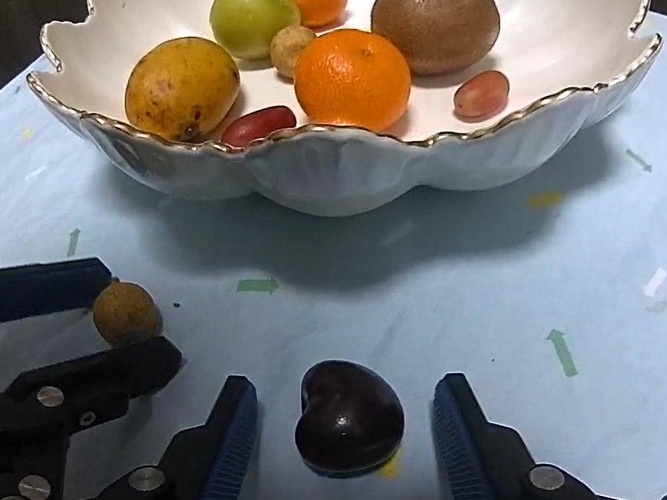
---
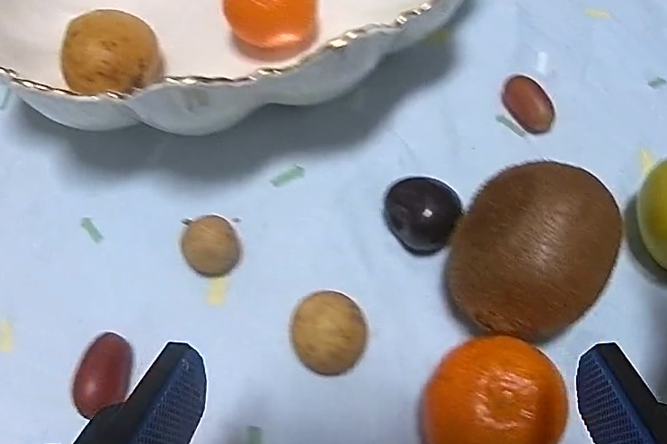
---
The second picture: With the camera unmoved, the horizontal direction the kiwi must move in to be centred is left.
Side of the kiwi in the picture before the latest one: right.
